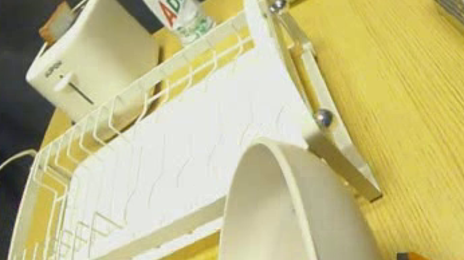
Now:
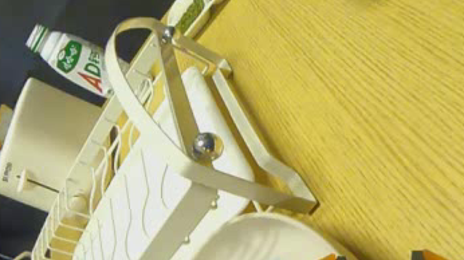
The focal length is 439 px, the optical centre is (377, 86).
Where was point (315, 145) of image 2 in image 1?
[390, 145]
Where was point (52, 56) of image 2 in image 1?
out of view
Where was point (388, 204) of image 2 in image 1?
[447, 212]
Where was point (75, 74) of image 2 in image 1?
[155, 2]
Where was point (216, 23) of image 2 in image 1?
[306, 5]
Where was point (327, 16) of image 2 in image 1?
[426, 44]
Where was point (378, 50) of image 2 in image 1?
out of view
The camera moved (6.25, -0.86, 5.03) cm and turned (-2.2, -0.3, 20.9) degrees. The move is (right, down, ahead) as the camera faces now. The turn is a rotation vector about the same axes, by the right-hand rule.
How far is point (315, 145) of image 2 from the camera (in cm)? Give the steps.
Match in image 1: (390, 145)
Lens distortion: too large to triangulate
Estimated depth ≈ 26.1 cm
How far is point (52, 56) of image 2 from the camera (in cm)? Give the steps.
Match in image 1: out of view, so can't triangulate
Estimated depth ≈ 44.5 cm
